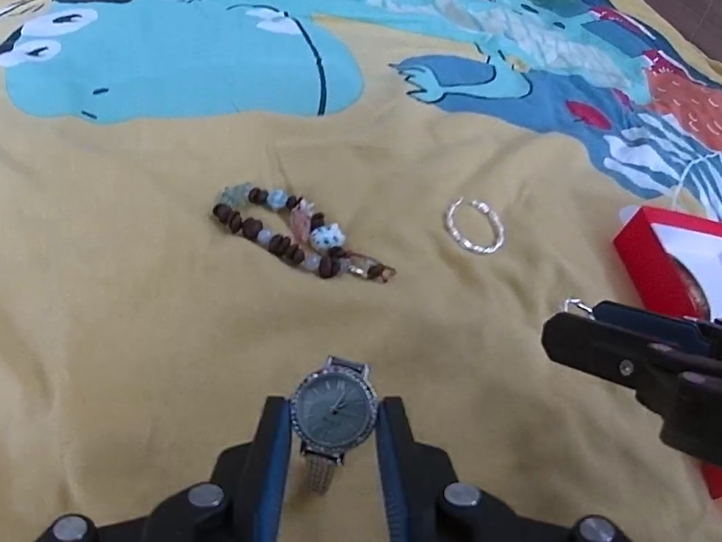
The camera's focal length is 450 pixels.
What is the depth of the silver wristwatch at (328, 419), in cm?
11.5
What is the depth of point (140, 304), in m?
0.191
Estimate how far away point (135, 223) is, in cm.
21.6
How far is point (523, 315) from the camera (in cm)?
23.7
